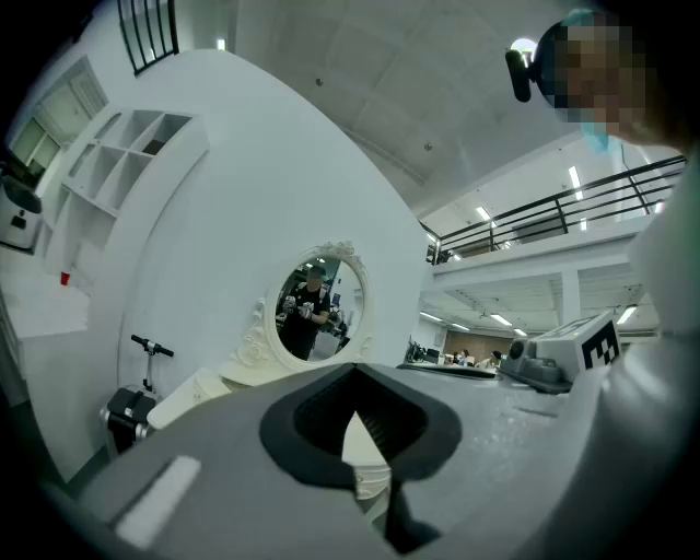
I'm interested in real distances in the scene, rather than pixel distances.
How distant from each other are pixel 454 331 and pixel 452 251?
12.265 feet

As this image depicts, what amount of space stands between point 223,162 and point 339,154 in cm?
76.3

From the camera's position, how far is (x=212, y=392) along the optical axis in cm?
45.0

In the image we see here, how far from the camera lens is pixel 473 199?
392.5 centimetres

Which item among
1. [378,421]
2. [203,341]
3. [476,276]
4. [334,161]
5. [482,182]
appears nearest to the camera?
[378,421]

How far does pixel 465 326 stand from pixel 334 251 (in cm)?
624.9

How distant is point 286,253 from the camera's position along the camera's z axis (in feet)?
2.657

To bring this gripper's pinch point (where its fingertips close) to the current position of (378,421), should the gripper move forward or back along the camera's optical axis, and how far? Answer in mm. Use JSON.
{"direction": "back", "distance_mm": 34}

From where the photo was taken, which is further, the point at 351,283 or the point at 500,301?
the point at 500,301

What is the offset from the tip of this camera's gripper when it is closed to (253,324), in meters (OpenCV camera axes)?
(-0.480, 0.155, 0.601)

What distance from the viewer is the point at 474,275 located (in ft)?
8.256

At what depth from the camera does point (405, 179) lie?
4.037 meters

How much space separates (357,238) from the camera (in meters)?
0.969

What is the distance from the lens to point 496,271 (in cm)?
210.9

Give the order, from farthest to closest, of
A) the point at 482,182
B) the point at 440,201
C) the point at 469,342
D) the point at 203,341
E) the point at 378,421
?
the point at 469,342, the point at 440,201, the point at 482,182, the point at 203,341, the point at 378,421

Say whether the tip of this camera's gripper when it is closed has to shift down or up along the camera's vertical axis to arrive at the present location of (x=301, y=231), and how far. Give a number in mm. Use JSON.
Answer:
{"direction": "up", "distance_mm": 322}

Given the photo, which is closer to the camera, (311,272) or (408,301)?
(311,272)

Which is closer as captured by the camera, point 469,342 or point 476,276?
point 476,276

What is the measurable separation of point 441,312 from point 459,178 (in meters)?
3.865

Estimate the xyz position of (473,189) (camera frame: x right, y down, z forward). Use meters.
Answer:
(3.194, -2.406, 3.439)

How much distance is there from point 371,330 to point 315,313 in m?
0.313

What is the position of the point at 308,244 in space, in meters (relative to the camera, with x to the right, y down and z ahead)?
(-0.229, -0.196, 0.858)

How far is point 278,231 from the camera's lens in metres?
0.805

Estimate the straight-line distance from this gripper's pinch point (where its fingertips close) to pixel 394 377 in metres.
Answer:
0.031

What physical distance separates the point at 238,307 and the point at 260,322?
5.38 inches

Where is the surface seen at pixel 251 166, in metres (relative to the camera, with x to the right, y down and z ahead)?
(-0.594, -0.676, 0.771)

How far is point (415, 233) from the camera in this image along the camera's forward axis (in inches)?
46.22
